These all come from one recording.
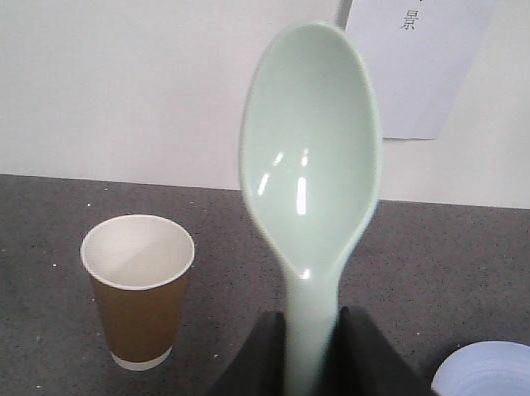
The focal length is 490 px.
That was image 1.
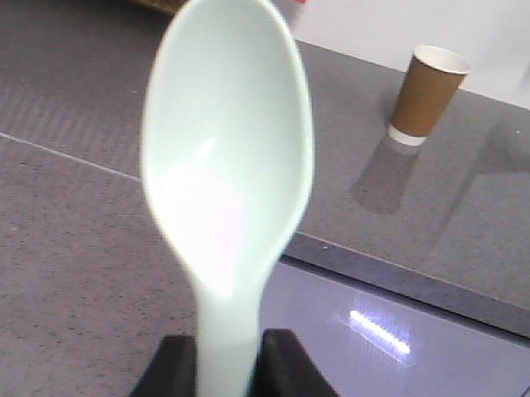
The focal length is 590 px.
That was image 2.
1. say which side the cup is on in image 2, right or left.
right
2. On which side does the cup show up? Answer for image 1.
left
